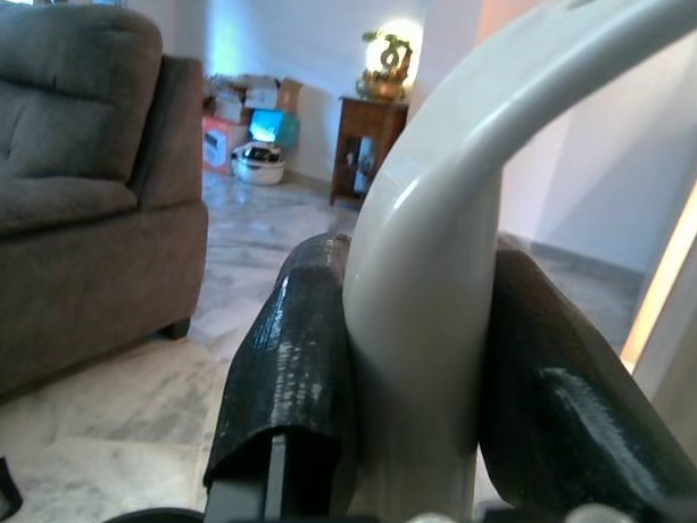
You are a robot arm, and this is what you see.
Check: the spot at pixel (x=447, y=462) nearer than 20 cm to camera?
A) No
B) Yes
B
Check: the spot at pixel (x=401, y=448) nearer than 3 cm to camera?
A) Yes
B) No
B
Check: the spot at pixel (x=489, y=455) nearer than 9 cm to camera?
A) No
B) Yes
B
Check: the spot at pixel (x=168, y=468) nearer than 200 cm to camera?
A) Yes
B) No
A
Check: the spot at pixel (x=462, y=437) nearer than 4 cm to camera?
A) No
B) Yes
A
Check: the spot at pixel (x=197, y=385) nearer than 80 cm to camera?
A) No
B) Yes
A
